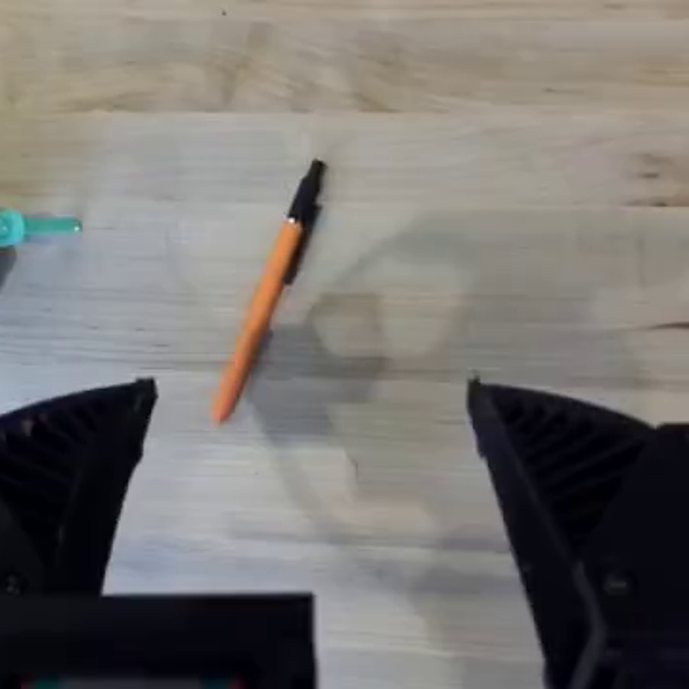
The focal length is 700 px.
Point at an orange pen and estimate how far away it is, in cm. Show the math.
Location: (303, 213)
Opposite edges: (216, 423), (325, 164)
Apparent span = √((325 − 216)² + (423 − 164)²) = 281 px
Physical span ≈ 14.6 cm
Distance = focal length × physical span / apparent span = 700 × 14.6 / 281 = 36.4 cm
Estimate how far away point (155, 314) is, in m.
0.376
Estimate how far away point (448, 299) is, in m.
0.359
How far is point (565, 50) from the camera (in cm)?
34.5
